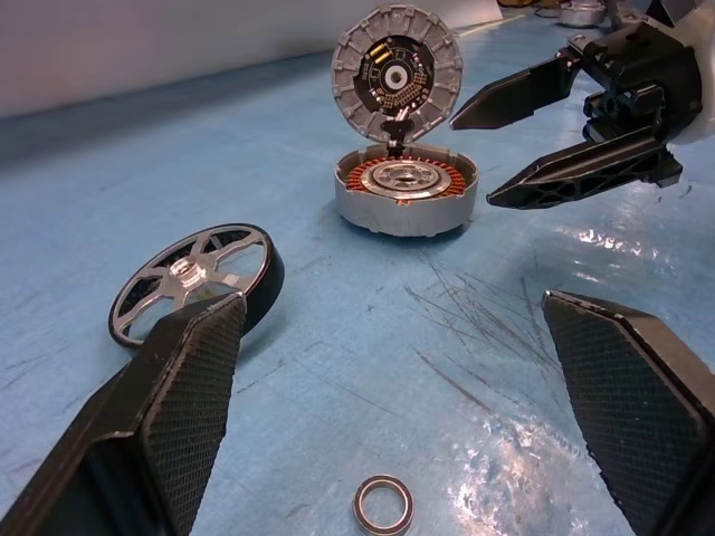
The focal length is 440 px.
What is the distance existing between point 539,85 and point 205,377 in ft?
0.835

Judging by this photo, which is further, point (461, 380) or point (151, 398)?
point (461, 380)

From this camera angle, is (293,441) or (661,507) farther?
(293,441)

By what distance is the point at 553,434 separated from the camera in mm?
170

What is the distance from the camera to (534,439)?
16.9 centimetres

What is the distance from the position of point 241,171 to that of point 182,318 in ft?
1.055

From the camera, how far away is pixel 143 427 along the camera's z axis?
0.060 metres

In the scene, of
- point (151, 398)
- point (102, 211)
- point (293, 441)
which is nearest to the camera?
point (151, 398)

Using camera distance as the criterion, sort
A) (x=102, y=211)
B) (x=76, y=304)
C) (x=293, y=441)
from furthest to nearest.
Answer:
1. (x=102, y=211)
2. (x=76, y=304)
3. (x=293, y=441)

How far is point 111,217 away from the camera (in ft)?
1.074

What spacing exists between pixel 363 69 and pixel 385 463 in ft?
0.836

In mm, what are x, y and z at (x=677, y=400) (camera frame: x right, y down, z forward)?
(45, 18, 61)

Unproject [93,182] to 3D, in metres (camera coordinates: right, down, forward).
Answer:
(-0.230, -0.079, 0.376)

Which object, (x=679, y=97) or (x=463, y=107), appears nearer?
(x=679, y=97)

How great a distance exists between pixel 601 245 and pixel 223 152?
0.330 m

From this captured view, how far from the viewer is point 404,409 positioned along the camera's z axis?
0.180 m

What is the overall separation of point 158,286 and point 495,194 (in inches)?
6.90

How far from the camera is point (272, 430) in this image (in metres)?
0.172

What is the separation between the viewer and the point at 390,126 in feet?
1.040

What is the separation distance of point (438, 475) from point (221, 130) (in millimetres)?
425

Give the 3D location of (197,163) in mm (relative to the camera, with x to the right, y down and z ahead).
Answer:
(-148, -101, 399)

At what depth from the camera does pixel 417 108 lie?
311 millimetres

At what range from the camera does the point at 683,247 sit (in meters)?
0.276
